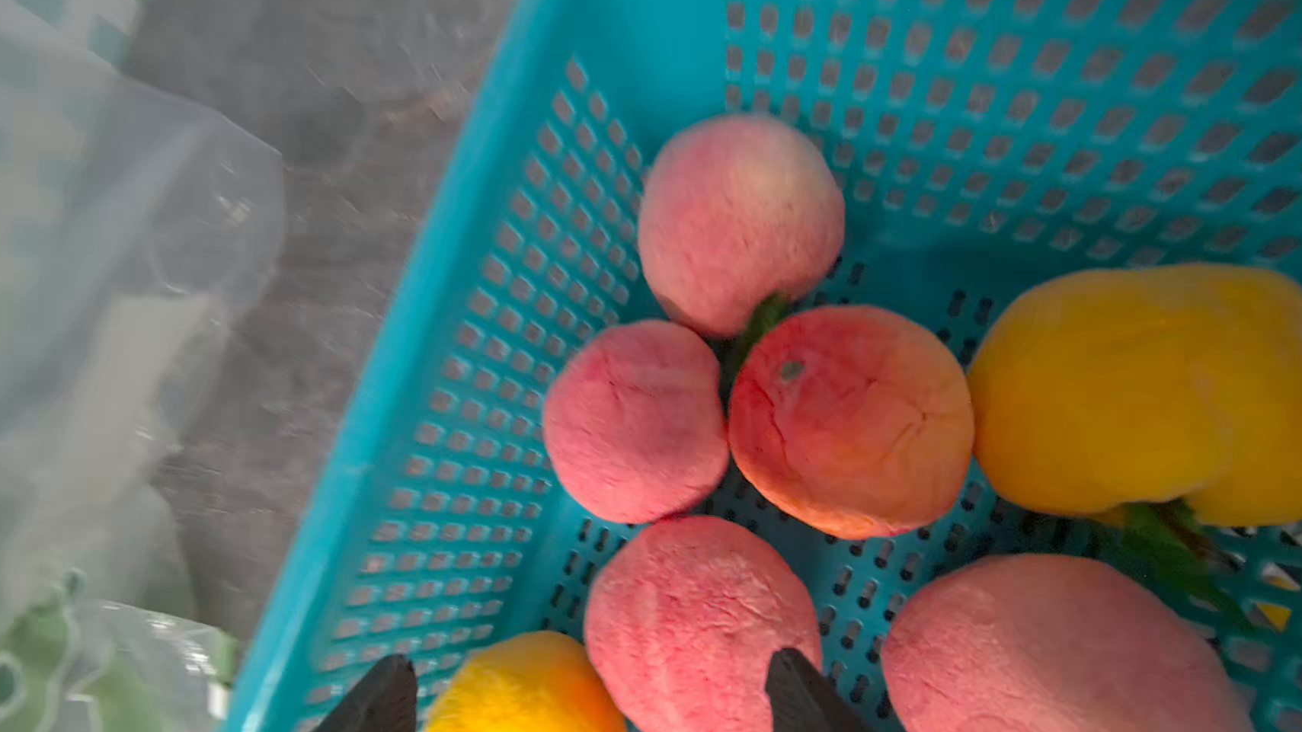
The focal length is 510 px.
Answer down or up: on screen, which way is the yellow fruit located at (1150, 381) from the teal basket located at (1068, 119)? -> down
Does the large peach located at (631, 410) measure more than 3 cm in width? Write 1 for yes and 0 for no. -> 1
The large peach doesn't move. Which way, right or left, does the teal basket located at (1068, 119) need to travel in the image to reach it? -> left
